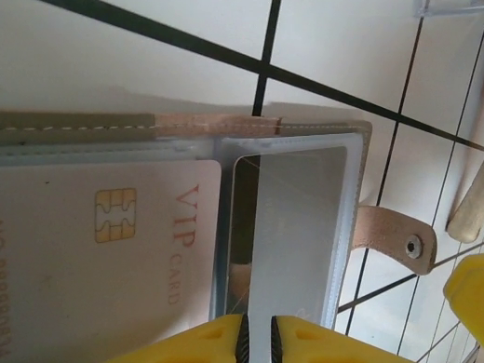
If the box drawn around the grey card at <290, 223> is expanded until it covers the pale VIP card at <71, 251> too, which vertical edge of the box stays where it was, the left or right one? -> right
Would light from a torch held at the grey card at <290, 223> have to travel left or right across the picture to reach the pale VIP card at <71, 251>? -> left
